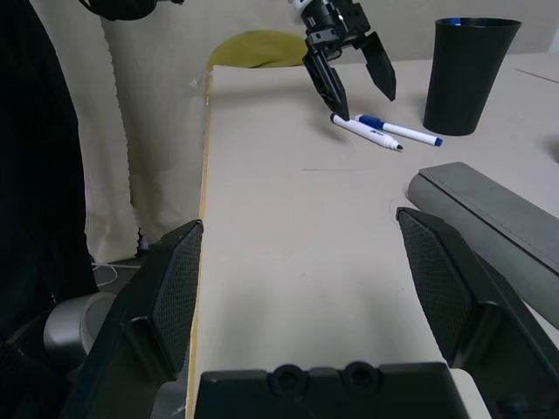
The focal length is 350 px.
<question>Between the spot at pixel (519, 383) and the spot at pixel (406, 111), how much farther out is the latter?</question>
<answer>41.9 centimeters</answer>
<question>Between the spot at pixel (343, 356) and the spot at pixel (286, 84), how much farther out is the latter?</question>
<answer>43.7 centimeters</answer>
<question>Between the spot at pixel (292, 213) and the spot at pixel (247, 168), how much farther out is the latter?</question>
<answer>6.7 centimeters</answer>
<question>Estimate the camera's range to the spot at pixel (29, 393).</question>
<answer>27.8 centimeters</answer>
